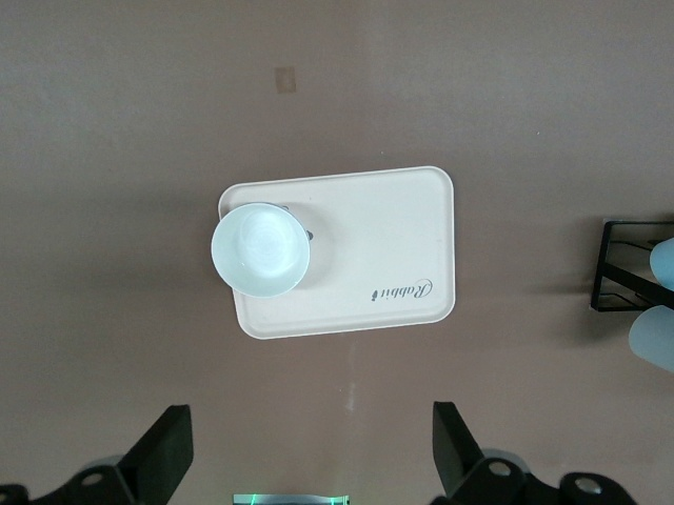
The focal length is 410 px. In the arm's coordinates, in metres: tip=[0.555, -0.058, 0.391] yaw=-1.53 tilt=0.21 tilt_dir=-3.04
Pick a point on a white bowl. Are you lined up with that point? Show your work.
White bowl: at (260, 241)
Where the gripper would land: (327, 216)
Error right in the image ~ -0.088 m
Error up in the image ~ -0.027 m
Image right, in the arm's axes = (cos(yaw), sin(yaw)) = (cos(-1.53), sin(-1.53)) = (0.041, -0.999)
Image up, in the arm's axes = (-sin(yaw), cos(yaw)) = (0.999, 0.041)
Move = error right * image right + error up * image up = -0.088 * (0.041, -0.999) + (-0.027) * (0.999, 0.041) = (-0.031, 0.087) m
Goal = tip + move = (0.555, -0.058) + (-0.031, 0.087) = (0.524, 0.029) m
Distance to move = sqrt((-0.031)**2 + 0.087**2) = 0.092 m
Lined up (within 0.02 m)? 0.092 >= 0.02, so no
